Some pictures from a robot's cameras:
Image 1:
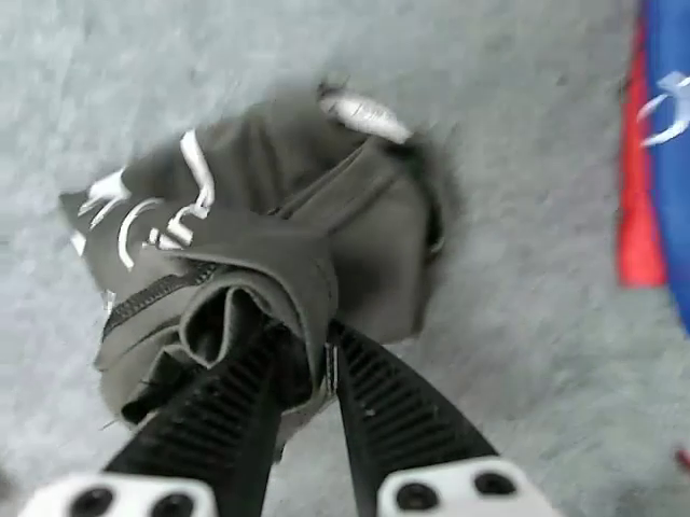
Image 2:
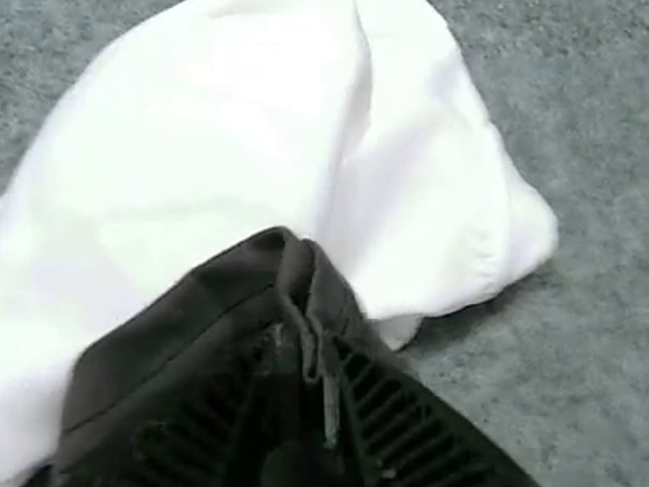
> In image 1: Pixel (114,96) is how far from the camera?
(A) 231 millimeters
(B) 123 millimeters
A
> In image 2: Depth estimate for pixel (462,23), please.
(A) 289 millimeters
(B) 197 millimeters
A
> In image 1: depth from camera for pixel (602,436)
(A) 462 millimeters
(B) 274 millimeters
B
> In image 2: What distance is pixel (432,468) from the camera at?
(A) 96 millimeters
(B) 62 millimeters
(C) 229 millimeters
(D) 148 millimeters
A
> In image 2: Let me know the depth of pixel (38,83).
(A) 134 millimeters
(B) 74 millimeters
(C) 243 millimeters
C
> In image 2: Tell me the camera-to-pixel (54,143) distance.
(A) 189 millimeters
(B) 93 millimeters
A
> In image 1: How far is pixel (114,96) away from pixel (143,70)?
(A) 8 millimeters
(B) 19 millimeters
B
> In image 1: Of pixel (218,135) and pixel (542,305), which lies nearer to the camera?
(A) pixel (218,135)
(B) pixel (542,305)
A
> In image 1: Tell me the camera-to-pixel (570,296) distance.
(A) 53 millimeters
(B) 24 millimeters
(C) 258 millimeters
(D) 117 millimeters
C
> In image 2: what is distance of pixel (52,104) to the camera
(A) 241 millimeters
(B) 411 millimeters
A
